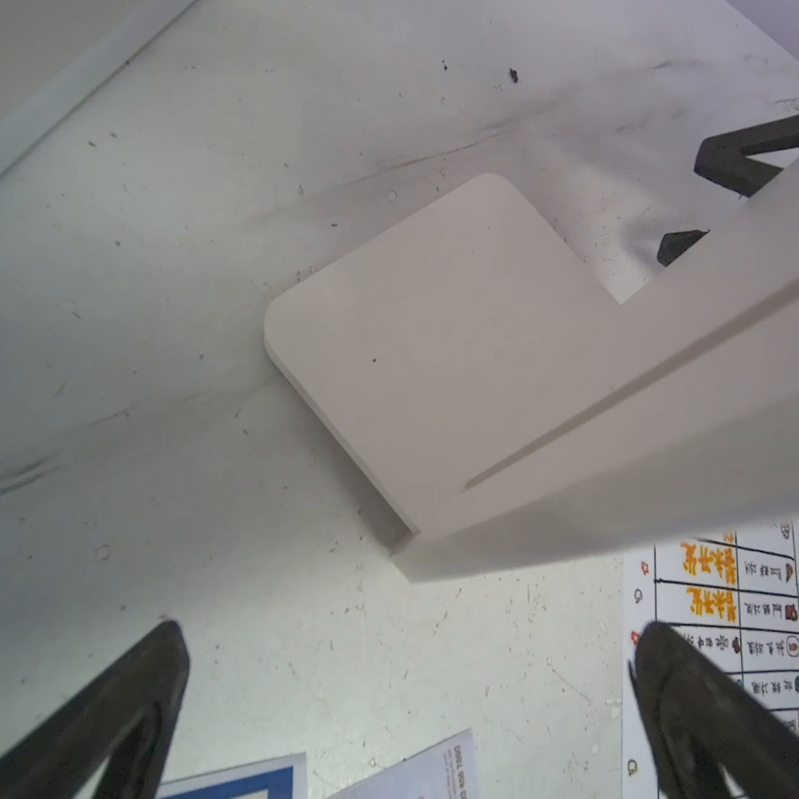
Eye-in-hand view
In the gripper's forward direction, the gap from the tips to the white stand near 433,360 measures 11.9cm.
